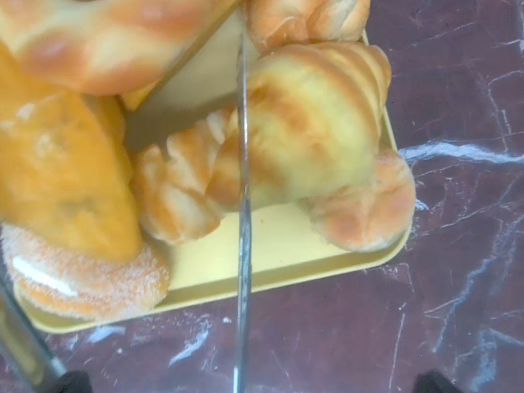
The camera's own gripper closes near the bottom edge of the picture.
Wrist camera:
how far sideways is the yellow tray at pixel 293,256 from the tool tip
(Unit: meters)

0.029 m to the right to line up with the yellow tray at pixel 293,256.

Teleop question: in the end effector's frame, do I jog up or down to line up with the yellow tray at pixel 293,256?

In the gripper frame, pointing straight at the yellow tray at pixel 293,256 requires the gripper to move down.

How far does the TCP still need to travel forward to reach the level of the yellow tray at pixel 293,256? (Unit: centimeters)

The yellow tray at pixel 293,256: 13.1 cm.

